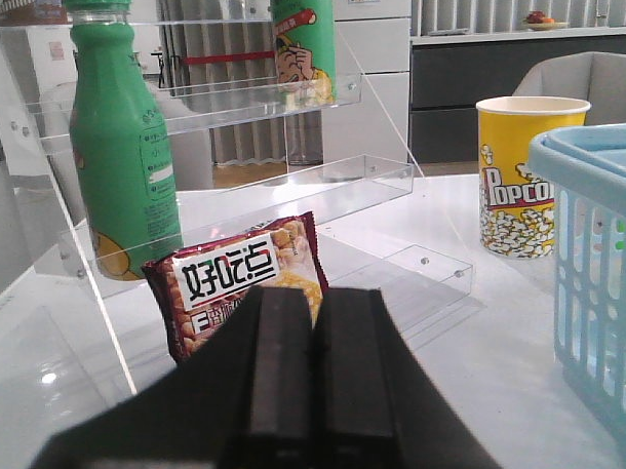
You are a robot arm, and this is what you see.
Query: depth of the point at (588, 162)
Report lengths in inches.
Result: 12 in
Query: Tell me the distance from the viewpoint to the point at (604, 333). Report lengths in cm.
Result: 34 cm
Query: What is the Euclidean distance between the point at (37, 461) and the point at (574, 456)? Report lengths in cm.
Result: 37 cm
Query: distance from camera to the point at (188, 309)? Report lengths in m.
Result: 0.35 m
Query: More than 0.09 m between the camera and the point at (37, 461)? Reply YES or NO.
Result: NO
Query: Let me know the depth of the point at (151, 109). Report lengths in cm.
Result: 36 cm
